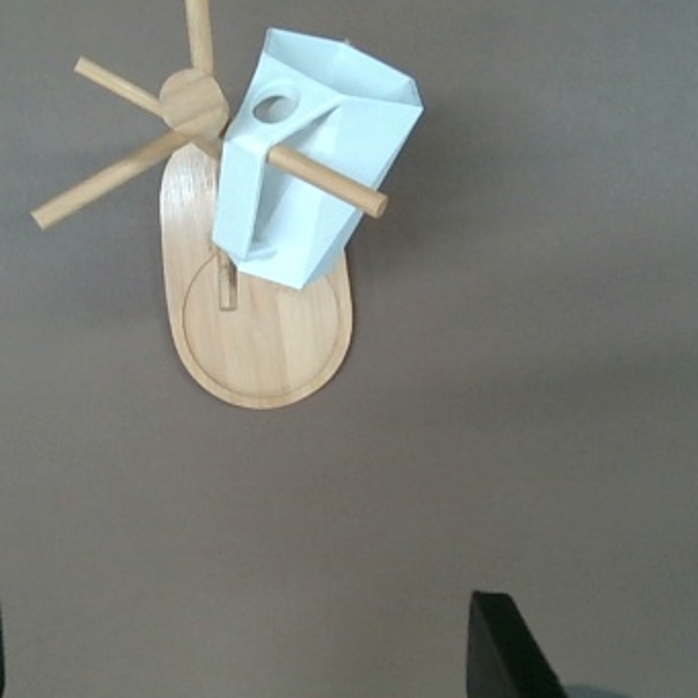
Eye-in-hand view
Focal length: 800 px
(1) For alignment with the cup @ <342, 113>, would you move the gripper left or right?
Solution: Right.
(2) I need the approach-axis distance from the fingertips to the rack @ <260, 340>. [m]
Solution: 0.442m.
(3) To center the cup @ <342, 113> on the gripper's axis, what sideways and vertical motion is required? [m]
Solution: Right 0.034m, up 0.141m.
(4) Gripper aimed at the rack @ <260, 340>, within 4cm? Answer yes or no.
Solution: Yes.
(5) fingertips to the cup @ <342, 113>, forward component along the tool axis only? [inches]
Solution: 7.0in.
